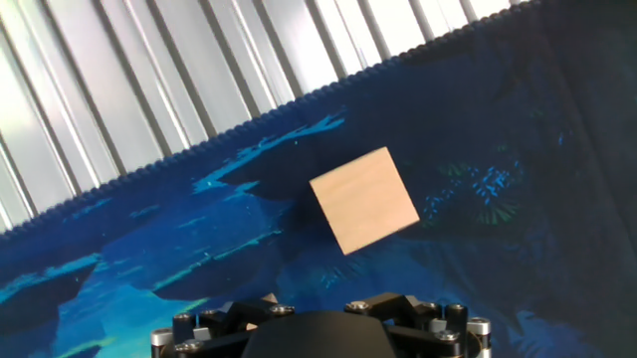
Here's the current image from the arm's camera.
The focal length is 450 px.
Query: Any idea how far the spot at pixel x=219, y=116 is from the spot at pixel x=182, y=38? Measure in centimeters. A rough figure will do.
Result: ~7 cm
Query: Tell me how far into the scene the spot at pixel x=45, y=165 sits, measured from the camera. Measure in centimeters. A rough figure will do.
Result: 37 cm or so.
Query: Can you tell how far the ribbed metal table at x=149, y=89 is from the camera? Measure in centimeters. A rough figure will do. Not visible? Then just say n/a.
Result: Estimated at 37 cm.
